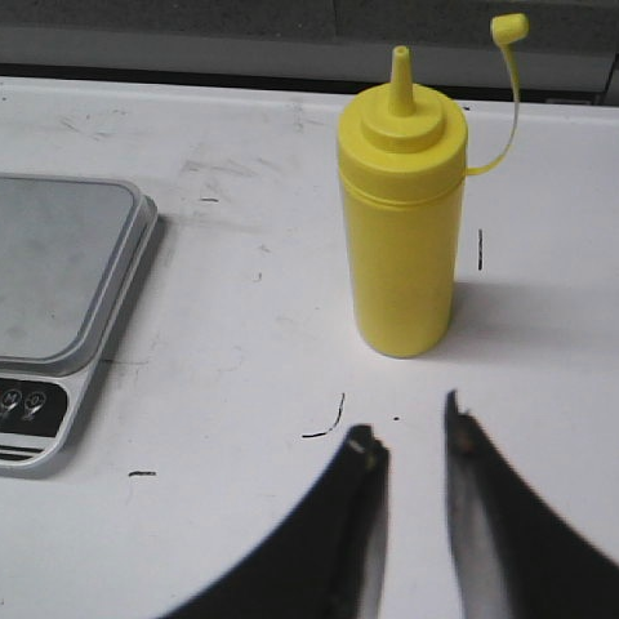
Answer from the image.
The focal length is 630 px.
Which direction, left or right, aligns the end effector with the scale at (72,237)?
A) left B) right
A)
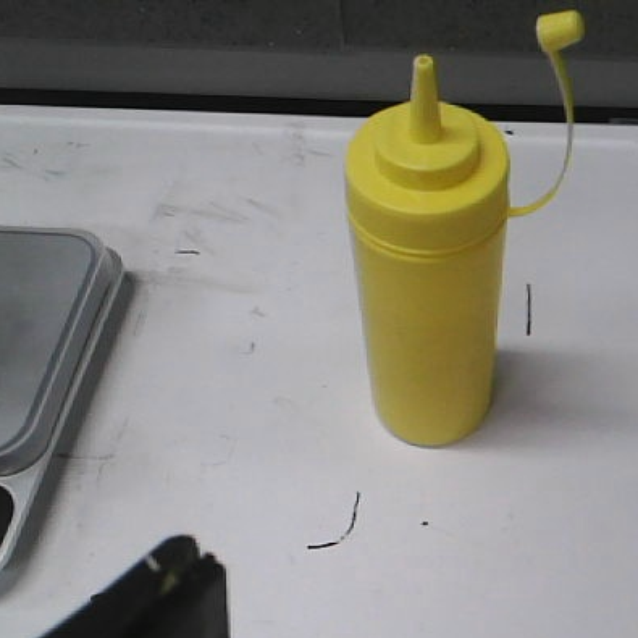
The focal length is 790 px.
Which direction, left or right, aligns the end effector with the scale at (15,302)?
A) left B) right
A)
